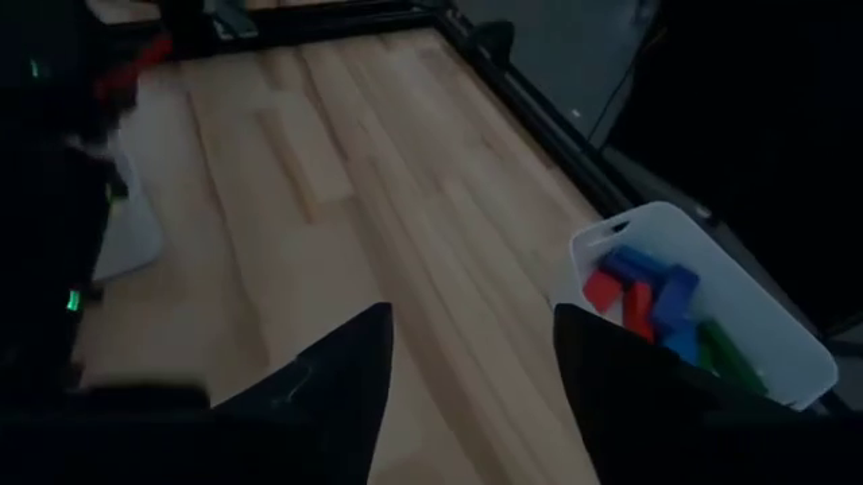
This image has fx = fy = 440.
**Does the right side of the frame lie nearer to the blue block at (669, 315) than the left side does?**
Yes

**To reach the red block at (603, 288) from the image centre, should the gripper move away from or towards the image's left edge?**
Away from

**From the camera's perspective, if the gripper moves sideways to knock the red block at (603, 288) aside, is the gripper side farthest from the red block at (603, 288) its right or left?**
Left

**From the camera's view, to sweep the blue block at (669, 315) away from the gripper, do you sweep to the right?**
Yes

